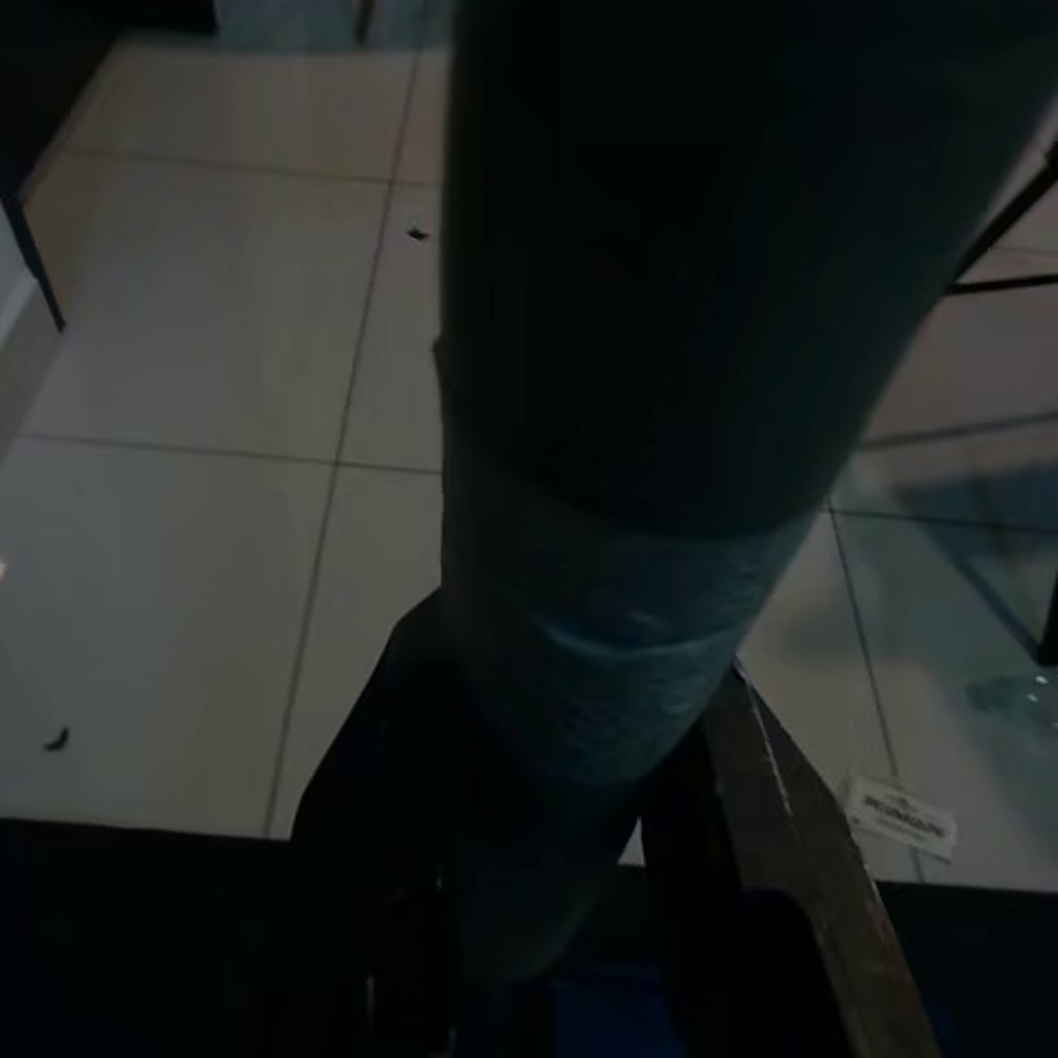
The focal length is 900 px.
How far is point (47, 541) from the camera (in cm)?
83.2
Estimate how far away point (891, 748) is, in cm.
81.2
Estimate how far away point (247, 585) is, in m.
0.828
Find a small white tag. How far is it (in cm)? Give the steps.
Location: (878, 810)
Opposite edges: (848, 797), (955, 837)
Size in pixels = √((955 − 848)² + (837 − 797)²) = 114 px
True size ≈ 9.7 cm
Distance from the camera = focal length × true size ÷ size in pixels = 900 × 9.7 ÷ 114 = 76.6 cm
